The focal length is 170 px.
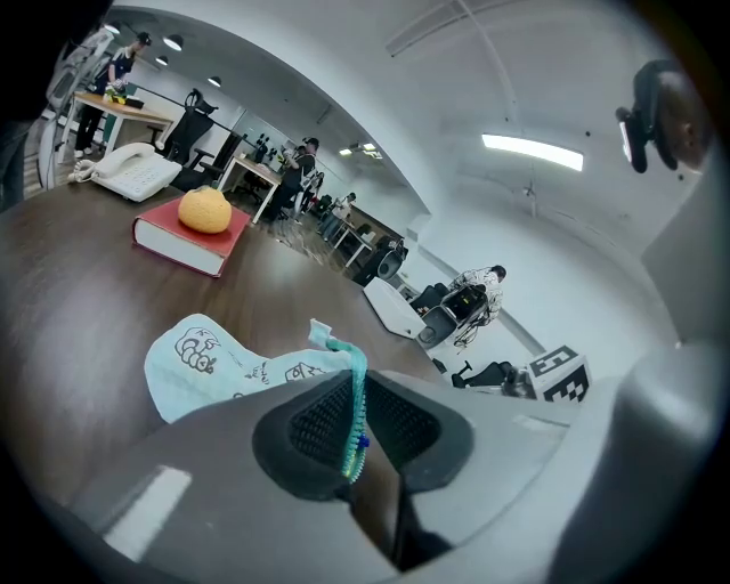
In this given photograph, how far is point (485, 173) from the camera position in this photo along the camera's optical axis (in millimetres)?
2405

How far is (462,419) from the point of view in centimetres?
4.8

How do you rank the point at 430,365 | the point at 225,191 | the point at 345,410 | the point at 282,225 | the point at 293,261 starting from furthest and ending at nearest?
the point at 282,225 > the point at 225,191 > the point at 430,365 > the point at 293,261 > the point at 345,410

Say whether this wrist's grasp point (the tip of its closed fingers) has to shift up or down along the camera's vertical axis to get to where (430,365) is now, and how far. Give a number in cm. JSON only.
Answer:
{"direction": "down", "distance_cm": 25.4}

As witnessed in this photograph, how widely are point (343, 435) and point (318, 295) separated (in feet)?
1.337

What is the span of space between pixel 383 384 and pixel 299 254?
1.978ft

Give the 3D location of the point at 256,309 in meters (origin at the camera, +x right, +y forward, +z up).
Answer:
(-0.185, 0.275, -0.038)

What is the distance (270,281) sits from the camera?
14.56 inches

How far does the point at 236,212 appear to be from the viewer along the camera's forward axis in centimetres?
38.8

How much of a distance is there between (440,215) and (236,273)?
3824mm

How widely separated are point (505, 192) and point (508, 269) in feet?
4.817

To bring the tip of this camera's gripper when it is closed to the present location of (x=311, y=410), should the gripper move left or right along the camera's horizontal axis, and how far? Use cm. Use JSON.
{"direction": "left", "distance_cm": 2.9}

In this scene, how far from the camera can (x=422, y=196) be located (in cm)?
301.2

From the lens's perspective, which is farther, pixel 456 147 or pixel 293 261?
pixel 456 147

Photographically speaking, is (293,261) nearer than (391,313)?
Yes

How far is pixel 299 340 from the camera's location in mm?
294

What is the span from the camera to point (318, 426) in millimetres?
66

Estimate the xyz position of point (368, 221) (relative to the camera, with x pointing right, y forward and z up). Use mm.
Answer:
(233, 4628, 1863)

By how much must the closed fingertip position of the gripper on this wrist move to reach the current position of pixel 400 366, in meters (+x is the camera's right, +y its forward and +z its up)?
(0.107, 0.350, -0.173)

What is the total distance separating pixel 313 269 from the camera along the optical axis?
59.0cm

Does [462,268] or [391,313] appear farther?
[462,268]

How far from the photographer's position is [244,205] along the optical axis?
2.627 meters

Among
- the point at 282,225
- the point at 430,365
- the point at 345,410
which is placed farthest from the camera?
the point at 282,225

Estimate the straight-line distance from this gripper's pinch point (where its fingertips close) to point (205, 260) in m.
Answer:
0.311

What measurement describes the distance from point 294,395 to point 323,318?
1.099 ft

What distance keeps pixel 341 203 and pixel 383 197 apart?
1.206m

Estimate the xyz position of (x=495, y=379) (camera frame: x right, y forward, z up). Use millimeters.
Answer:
(1639, 1624, -1111)
